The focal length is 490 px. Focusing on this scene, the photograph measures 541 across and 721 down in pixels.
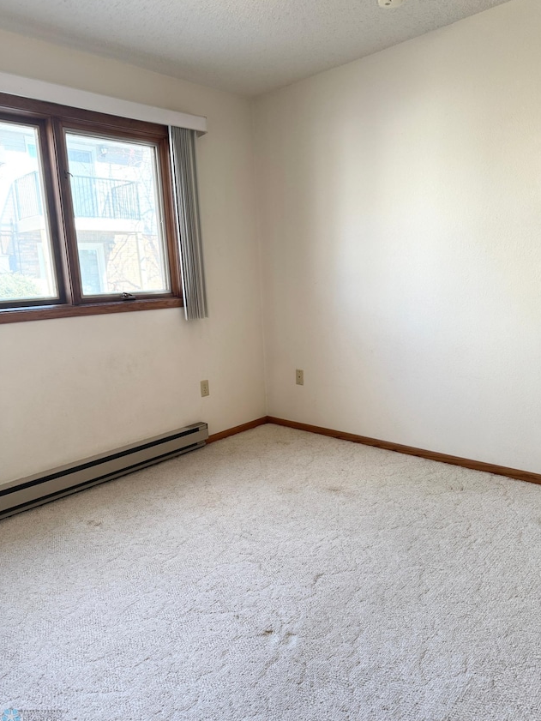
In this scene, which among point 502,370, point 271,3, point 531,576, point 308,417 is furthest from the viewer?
point 308,417

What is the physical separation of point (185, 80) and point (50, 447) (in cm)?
236

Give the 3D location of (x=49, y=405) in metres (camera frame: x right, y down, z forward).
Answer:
(-1.19, 0.25, 2.64)

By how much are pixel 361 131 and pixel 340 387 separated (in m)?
1.62

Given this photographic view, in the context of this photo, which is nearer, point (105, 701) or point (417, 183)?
point (105, 701)

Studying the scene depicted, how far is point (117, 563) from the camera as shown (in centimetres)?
201

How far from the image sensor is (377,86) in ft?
9.39

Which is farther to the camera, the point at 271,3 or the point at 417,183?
the point at 417,183

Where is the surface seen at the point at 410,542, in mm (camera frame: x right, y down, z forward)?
(590, 767, 2071)

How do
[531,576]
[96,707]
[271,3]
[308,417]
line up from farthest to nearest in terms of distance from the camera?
[308,417]
[271,3]
[531,576]
[96,707]

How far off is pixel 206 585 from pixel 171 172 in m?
2.35

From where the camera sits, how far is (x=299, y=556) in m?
2.00

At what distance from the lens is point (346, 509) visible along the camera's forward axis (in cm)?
239

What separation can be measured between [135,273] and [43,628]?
6.52 ft

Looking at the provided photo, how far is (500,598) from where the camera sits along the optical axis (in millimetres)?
1699

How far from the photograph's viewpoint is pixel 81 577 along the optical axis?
1929 mm

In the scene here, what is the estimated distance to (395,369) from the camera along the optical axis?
3057 millimetres

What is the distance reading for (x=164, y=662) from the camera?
148cm

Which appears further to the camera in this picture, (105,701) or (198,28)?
(198,28)

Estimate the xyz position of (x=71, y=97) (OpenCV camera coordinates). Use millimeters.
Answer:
(-1020, -1350, 2521)

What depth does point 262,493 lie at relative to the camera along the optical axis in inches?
103

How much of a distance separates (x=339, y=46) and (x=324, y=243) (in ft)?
3.63

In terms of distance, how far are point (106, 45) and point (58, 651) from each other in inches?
109
